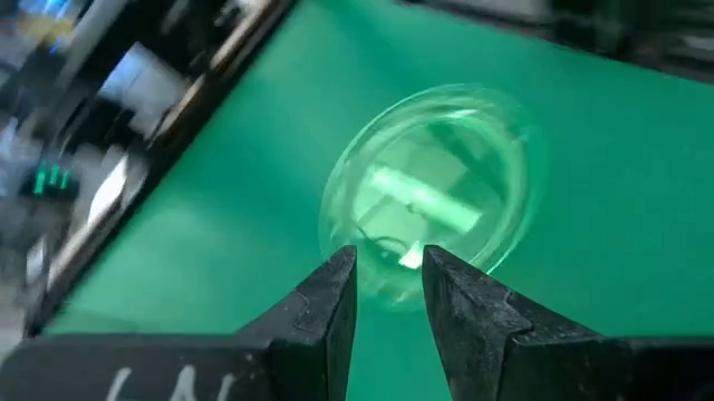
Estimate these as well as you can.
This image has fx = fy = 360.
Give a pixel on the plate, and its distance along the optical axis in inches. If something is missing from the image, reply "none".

(430, 212), 9.8 inches

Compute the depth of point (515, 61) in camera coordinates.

10.1 inches

